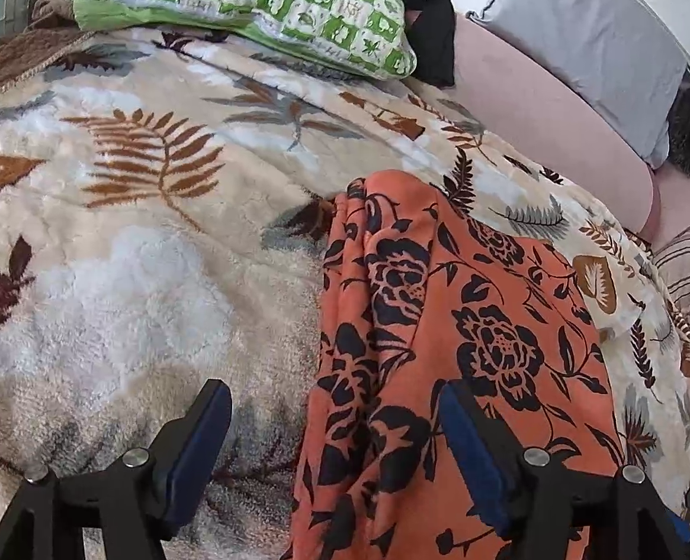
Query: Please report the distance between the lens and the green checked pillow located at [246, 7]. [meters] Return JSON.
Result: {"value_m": 0.359}
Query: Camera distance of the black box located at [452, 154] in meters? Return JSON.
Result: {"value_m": null}
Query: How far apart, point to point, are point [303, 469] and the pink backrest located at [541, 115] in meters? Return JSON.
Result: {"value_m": 0.719}
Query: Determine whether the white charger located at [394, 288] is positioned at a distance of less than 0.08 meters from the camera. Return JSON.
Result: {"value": null}
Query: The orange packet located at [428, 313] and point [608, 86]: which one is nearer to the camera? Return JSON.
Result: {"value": null}
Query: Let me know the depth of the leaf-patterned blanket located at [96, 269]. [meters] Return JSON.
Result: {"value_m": 0.157}
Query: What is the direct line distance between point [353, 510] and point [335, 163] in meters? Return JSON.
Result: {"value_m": 0.293}
